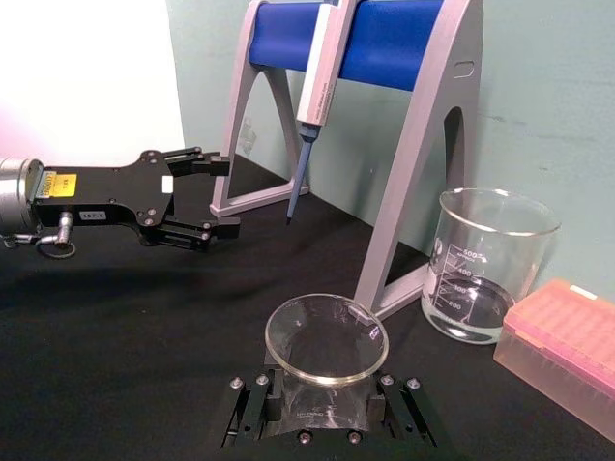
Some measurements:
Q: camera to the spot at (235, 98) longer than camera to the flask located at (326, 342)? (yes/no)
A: Yes.
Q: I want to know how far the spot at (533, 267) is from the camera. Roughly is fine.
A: 31 centimetres.
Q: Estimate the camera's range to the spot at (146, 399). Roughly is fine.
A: 28 centimetres.
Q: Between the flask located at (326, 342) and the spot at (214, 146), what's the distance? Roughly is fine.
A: 81 centimetres.
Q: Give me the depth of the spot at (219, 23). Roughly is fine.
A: 72 centimetres.
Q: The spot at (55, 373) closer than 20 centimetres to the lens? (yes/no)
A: No.
